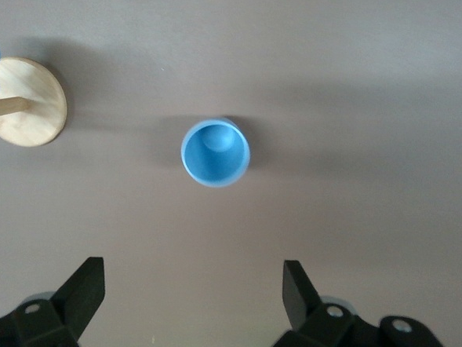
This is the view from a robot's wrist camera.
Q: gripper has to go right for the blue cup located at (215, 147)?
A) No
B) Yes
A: B
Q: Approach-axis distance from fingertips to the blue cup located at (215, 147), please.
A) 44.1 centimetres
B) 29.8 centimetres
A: B
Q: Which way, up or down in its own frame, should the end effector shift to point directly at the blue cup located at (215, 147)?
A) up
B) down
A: A
